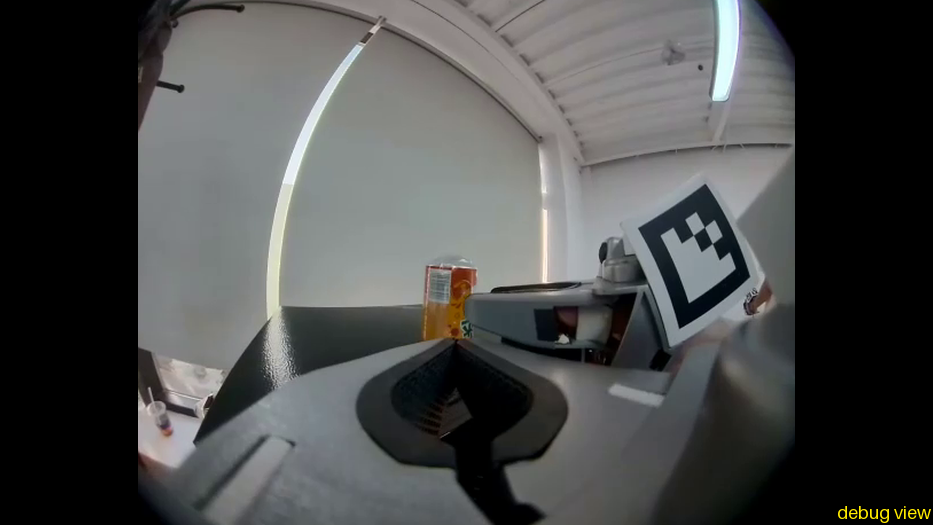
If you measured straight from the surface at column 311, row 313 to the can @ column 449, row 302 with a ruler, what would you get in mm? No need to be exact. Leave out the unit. 295
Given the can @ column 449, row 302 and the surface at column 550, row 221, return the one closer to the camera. can @ column 449, row 302
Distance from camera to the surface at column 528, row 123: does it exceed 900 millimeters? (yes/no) Yes
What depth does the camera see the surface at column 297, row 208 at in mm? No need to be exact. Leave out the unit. 394
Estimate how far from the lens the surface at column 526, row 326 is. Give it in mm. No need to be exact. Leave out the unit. 102
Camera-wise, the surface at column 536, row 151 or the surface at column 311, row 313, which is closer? surface at column 311, row 313
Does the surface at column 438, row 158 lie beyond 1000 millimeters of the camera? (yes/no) No
